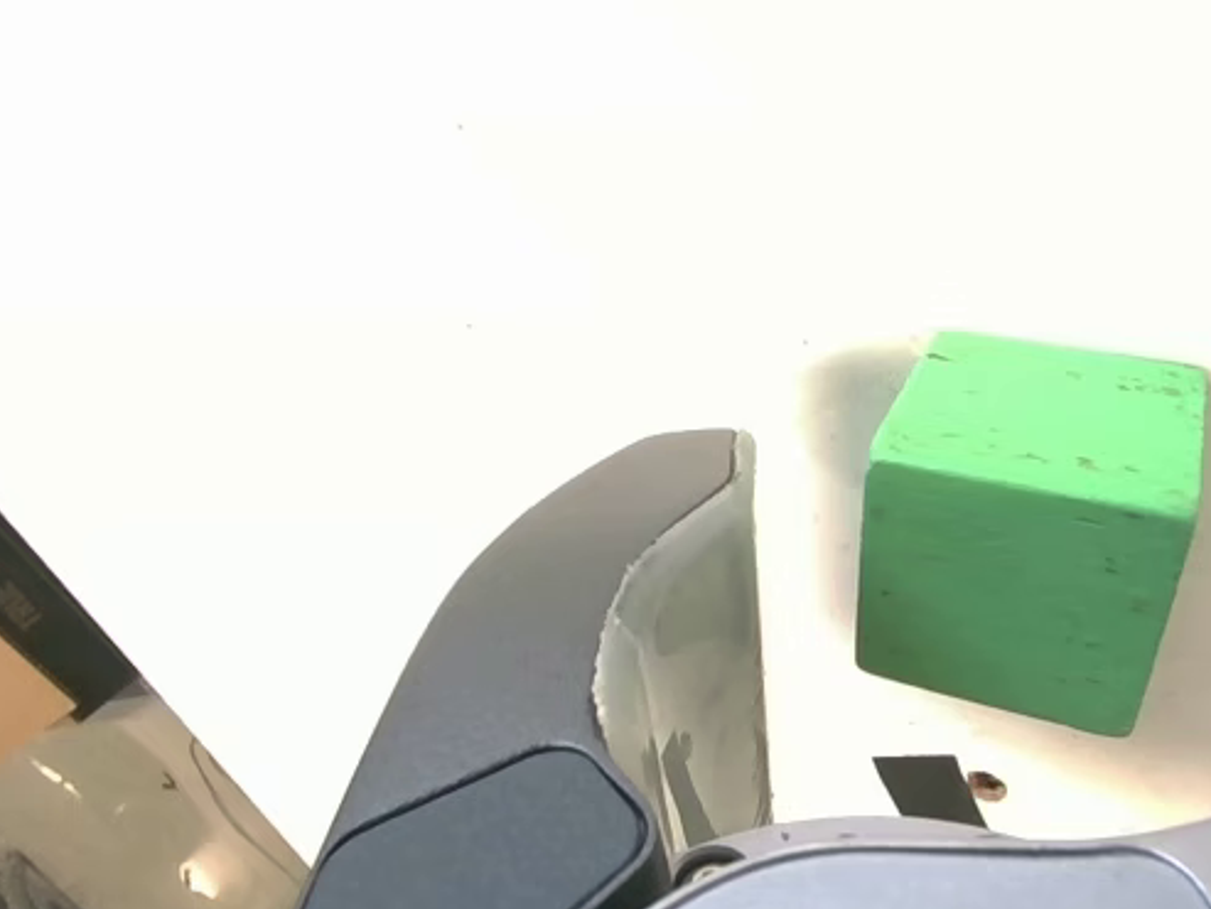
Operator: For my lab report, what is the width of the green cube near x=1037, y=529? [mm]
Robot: 40 mm
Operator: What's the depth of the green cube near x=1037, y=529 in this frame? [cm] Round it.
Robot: 12 cm
